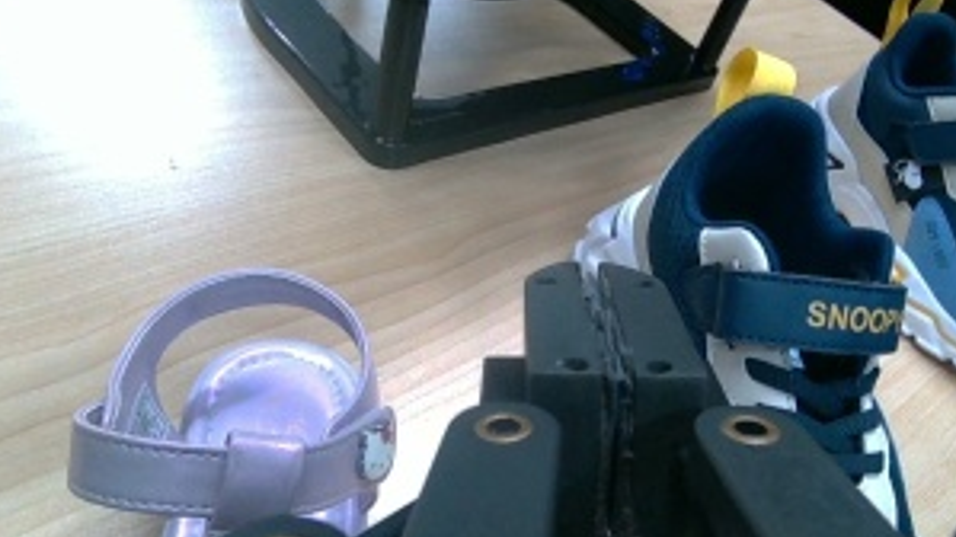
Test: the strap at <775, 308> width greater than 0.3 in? Yes
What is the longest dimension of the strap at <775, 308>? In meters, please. 0.061 m
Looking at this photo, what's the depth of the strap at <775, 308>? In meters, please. 0.192 m
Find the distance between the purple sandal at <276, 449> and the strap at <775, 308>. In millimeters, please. 132 mm
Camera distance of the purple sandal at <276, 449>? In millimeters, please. 141 mm
